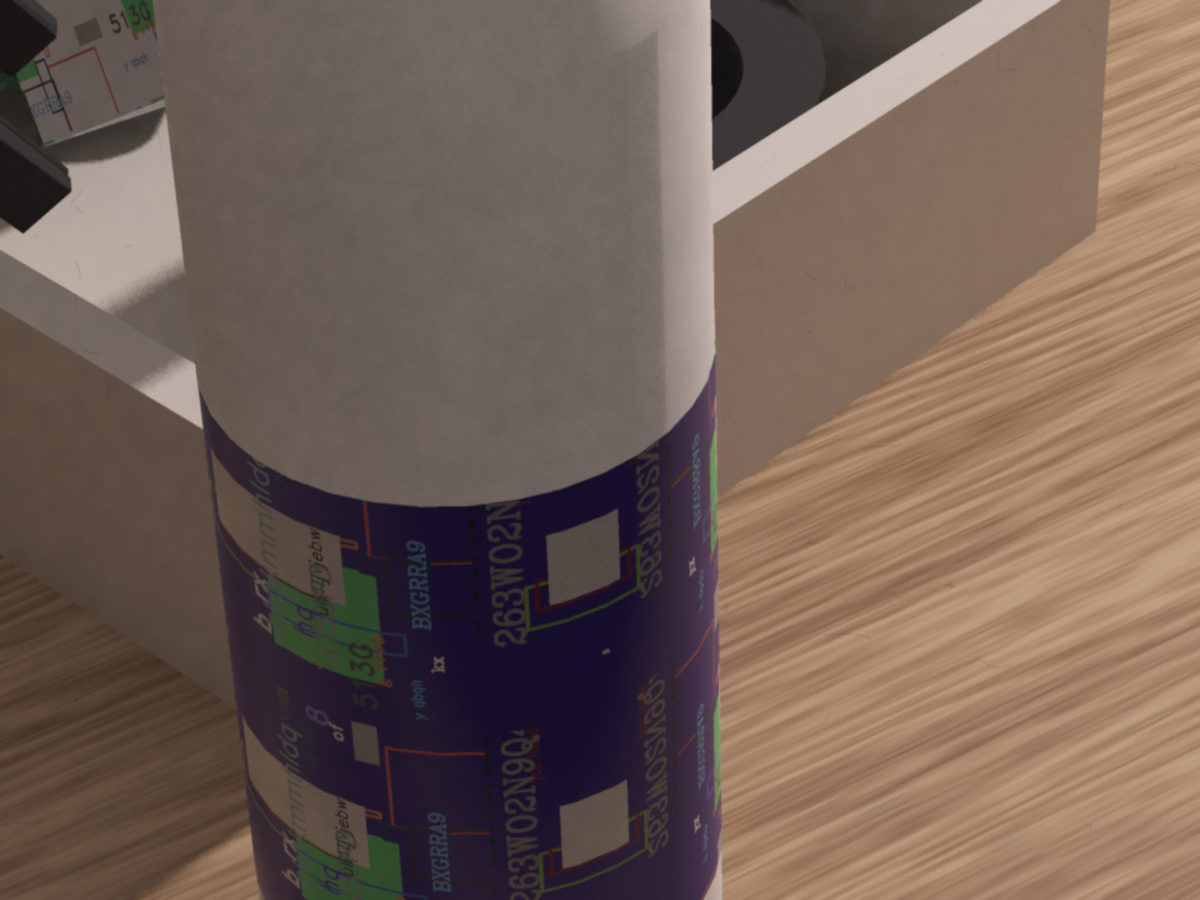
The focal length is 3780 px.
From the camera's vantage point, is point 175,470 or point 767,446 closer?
point 175,470

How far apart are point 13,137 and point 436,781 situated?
0.426 ft

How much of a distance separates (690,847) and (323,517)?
0.11 meters

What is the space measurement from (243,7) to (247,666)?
5.46 inches

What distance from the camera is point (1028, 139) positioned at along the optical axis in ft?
2.92

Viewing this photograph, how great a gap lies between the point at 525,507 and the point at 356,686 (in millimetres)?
49

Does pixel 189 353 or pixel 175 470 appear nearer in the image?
pixel 175 470

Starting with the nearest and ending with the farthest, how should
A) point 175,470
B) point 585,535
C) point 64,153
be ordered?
1. point 585,535
2. point 175,470
3. point 64,153

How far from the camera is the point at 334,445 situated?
602mm

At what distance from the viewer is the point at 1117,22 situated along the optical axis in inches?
39.64

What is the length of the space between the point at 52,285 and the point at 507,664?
0.684 ft

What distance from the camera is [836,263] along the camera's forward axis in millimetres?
849

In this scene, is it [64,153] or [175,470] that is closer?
[175,470]

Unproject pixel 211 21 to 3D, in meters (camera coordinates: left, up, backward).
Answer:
(0.058, 0.065, -0.569)

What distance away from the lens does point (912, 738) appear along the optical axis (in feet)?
2.58

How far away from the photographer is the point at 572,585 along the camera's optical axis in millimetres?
621

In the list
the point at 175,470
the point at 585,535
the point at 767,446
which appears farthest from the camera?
the point at 767,446

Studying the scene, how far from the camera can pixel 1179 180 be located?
0.95 m

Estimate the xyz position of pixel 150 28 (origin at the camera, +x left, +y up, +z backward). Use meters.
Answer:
(0.093, 0.087, -0.783)

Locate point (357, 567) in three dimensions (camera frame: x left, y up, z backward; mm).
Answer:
(40, -19, -616)

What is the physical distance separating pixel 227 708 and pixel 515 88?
27.3 cm

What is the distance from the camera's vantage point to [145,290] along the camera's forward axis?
0.92 meters

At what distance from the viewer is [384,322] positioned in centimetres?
58.4
